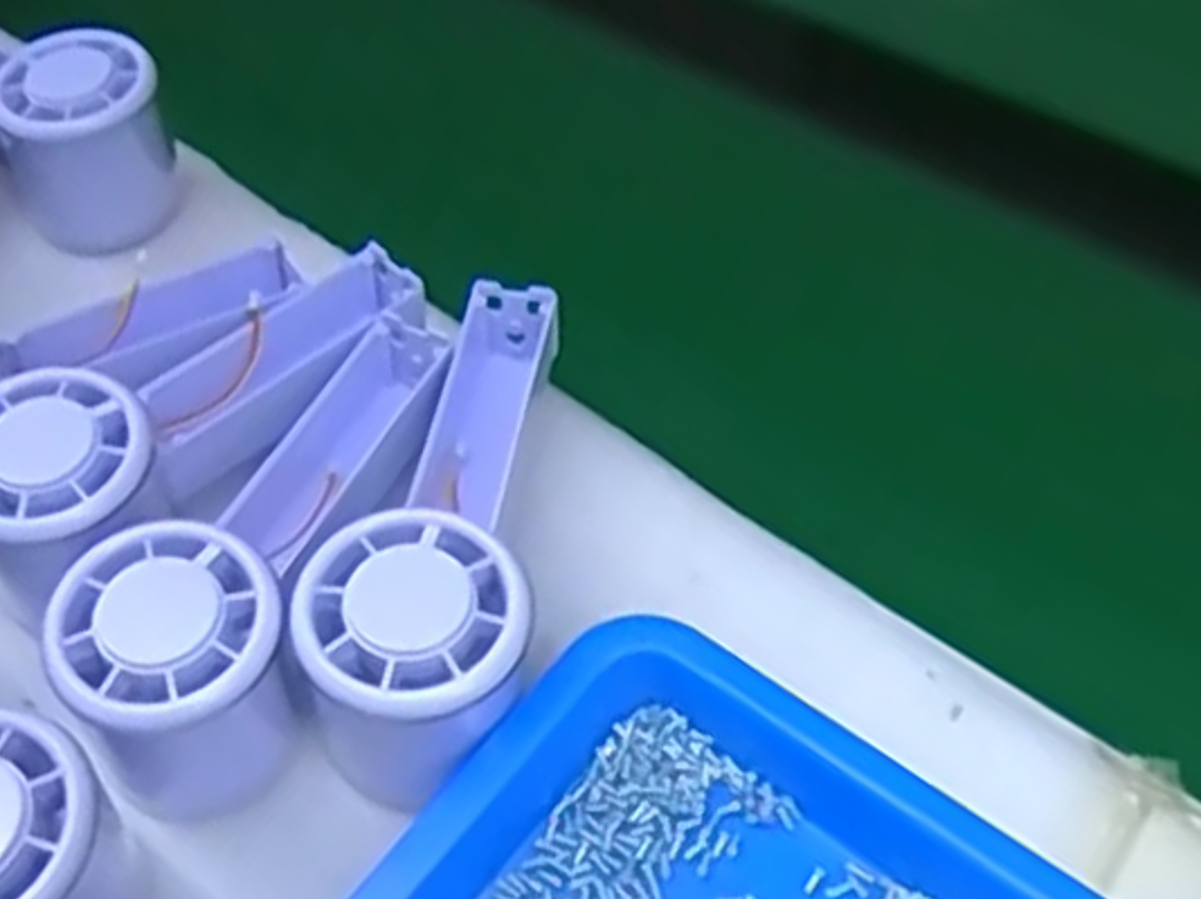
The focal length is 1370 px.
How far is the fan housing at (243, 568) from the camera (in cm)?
37.9
